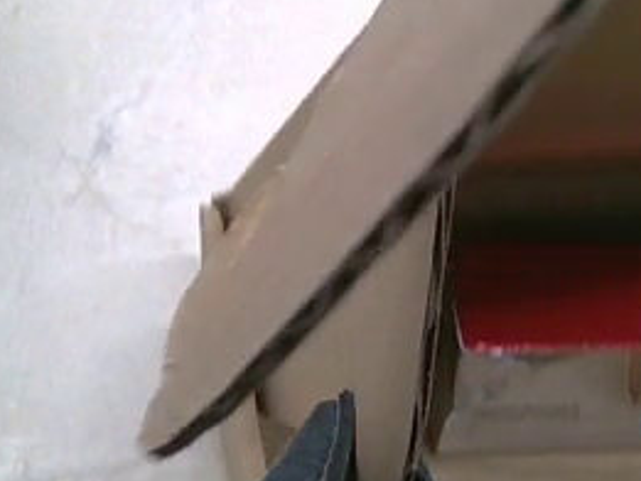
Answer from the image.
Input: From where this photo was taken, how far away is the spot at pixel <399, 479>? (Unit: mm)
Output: 111 mm from the camera.
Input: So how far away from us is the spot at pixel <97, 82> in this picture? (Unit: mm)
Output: Its depth is about 362 mm.
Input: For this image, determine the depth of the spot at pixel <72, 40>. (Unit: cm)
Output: 37.4 cm, roughly.
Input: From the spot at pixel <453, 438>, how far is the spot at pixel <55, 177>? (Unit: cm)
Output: Looks like 15.9 cm.
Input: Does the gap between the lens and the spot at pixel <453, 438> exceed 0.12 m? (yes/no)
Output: yes
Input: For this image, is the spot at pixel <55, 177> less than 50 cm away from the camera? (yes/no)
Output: yes
